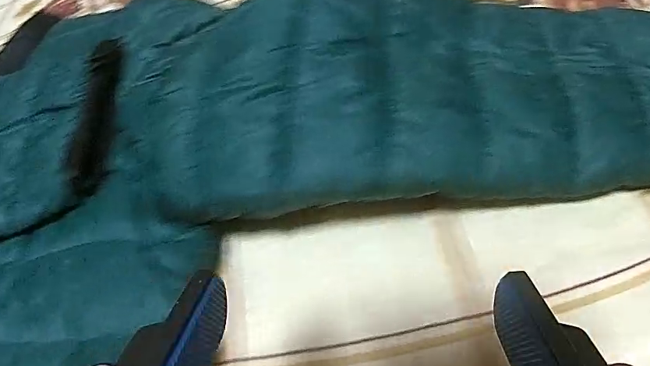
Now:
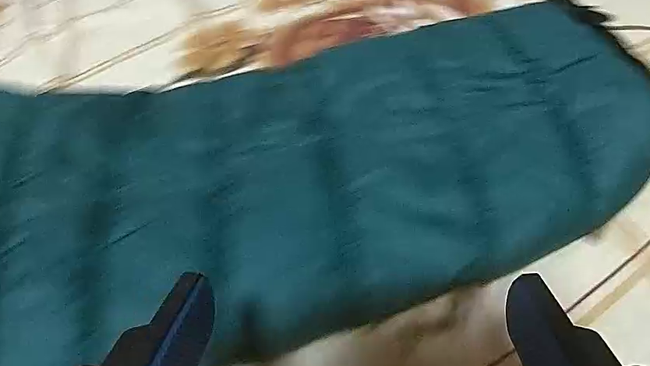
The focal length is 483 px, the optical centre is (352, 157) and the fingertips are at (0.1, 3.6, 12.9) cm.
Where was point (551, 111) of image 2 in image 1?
out of view
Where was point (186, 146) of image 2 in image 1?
[519, 46]
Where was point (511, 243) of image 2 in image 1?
out of view
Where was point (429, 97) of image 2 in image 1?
out of view
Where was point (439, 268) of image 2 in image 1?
out of view
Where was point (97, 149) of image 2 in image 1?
[445, 30]
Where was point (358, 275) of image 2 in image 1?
out of view
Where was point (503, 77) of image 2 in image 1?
out of view
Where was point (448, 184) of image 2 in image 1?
out of view
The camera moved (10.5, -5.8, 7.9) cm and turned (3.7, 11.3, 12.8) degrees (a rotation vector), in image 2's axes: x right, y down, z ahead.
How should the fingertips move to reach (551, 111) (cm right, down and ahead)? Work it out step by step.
In image 1: out of view, so can't triangulate
Estimated depth ≈ 19.6 cm
Right of the camera ≈ 8.6 cm
Down from the camera ≈ -2.0 cm
Offset = (right, down, depth) − fingertips = (8.6, -2.0, 19.6) − (0.1, 3.6, 12.9) = (8.5, -5.6, 6.7) cm
Between the fingers? no
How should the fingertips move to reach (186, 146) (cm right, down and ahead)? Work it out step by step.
In image 1: (519, 46)
Lens distortion: too large to triangulate
Estimated depth ≈ 20.9 cm
Right of the camera ≈ -7.5 cm
Down from the camera ≈ -0.5 cm
Offset = (right, down, depth) − fingertips = (-7.5, -0.5, 20.9) − (0.1, 3.6, 12.9) = (-7.6, -4.1, 8.0) cm
Between the fingers? no
